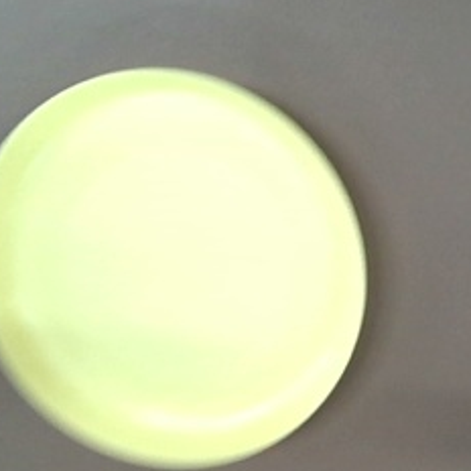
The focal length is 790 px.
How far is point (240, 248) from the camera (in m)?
0.365
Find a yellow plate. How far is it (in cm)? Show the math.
Position in the image: (167, 264)
Edges: (166, 70), (166, 465)
Span in the image = 465 - 70 = 395 px
Real span ~ 18.8 cm
Distance from the camera = focal length * real span / span in the image = 790 * 18.8 / 395 = 37.6 cm
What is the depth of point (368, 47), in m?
0.338
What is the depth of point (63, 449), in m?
0.410
